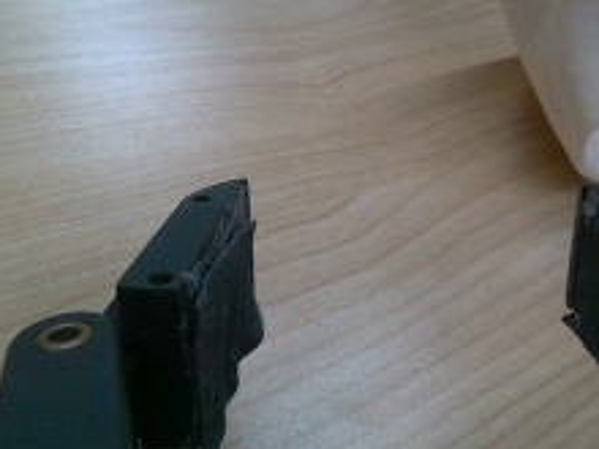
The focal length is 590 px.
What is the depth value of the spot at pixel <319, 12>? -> ~22.4 centimeters
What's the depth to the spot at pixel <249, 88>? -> ~18.7 centimeters
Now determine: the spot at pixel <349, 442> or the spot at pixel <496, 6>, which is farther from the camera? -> the spot at pixel <496, 6>
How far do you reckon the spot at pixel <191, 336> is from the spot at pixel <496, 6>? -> ~23.1 centimeters
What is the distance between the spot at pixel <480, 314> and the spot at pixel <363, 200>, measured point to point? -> ~4.4 centimeters
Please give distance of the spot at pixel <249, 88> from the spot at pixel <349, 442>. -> ~11.4 centimeters
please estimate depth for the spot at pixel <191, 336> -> ~7.3 centimeters
